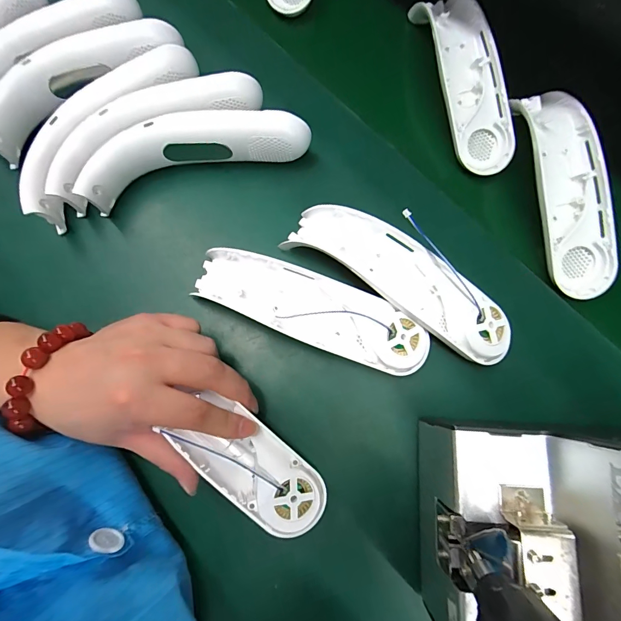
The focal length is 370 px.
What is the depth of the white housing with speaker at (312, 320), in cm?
29.2
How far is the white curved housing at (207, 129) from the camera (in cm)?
32.2
